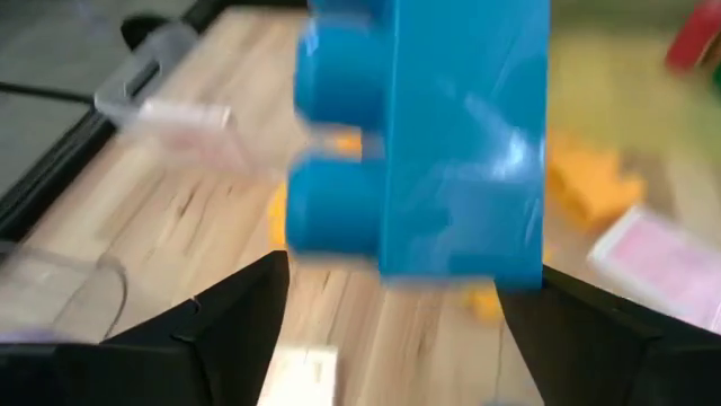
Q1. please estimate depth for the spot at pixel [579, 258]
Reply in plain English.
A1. It's 29.0 centimetres away.

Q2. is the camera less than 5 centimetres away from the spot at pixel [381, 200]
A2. no

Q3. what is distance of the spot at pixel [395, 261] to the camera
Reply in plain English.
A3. The depth is 8.2 centimetres.

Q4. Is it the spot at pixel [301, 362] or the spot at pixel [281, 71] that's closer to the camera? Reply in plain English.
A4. The spot at pixel [301, 362], I think.

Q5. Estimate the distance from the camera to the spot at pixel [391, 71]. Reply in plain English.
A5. About 8.5 centimetres.

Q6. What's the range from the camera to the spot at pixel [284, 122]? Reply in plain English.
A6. Maybe 41.4 centimetres.

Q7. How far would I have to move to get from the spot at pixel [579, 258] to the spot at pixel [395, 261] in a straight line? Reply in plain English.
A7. About 26.8 centimetres apart.

